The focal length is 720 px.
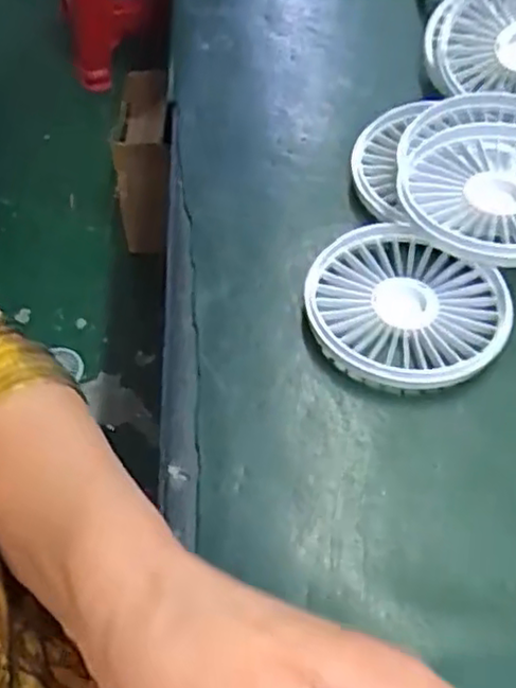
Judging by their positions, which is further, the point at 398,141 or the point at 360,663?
the point at 398,141

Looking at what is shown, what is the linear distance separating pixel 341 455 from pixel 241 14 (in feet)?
0.994

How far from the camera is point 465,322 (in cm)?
33.0

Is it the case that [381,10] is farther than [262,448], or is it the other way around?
[381,10]

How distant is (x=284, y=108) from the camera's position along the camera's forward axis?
435 mm

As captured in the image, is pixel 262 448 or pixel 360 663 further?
pixel 262 448

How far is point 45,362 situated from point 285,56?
270 millimetres

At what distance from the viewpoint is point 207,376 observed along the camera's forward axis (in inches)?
12.49

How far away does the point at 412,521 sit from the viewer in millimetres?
281

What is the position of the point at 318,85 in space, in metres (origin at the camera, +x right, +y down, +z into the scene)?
(0.036, -0.158, 0.449)

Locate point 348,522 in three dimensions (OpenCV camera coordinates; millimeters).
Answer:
(35, 70, 281)

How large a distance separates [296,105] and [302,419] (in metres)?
0.218

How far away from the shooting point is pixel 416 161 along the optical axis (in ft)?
1.196

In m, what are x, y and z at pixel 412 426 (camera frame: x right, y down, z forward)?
(0.065, 0.035, 0.308)

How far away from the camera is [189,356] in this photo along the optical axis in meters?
0.328

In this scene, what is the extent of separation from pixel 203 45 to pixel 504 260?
24.5 centimetres

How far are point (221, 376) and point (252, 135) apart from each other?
163 millimetres

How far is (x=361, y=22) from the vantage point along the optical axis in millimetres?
476

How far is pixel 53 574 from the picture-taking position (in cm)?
21.9

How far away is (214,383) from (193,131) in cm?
17.1

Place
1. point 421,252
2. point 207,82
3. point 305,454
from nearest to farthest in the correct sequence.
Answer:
point 305,454 < point 421,252 < point 207,82

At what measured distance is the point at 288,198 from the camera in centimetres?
38.5

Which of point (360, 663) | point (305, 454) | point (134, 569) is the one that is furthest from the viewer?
point (305, 454)
